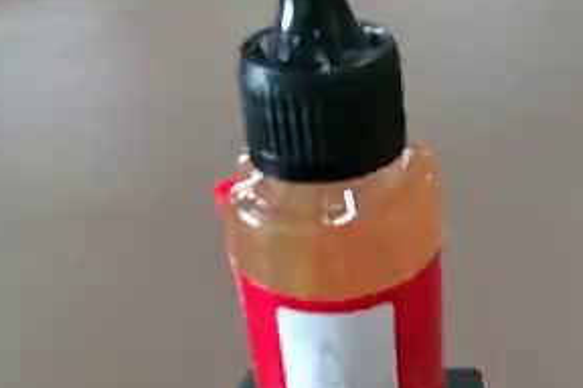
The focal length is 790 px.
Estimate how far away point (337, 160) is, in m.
0.102
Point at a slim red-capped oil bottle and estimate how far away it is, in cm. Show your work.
Location: (335, 205)
Edge pixels: (227, 216), (438, 210)
Apparent span = √((438 - 227)² + (216 - 210)²) = 211 px
True span ≈ 2.9 cm
Distance = focal length · true span / apparent span = 790 · 2.9 / 211 = 10.9 cm
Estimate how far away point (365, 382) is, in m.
0.112
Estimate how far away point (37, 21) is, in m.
0.494
